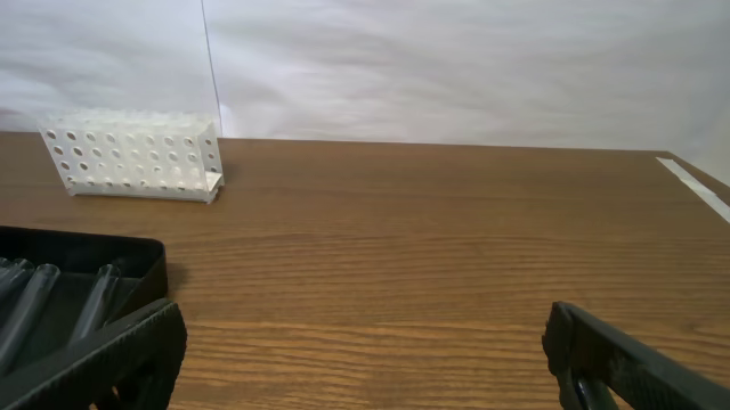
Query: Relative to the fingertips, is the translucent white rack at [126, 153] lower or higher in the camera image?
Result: higher
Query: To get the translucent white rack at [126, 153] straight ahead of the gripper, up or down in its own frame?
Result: down
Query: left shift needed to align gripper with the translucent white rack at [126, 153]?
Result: yes
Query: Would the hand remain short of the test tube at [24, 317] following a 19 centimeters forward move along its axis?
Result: no
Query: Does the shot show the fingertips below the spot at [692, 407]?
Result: no
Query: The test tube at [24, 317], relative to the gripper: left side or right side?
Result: left
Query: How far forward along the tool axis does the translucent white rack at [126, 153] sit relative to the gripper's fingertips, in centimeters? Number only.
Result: 33.4
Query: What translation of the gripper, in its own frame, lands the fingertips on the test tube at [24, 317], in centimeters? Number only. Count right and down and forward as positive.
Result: [-27.1, 14.1, 13.9]
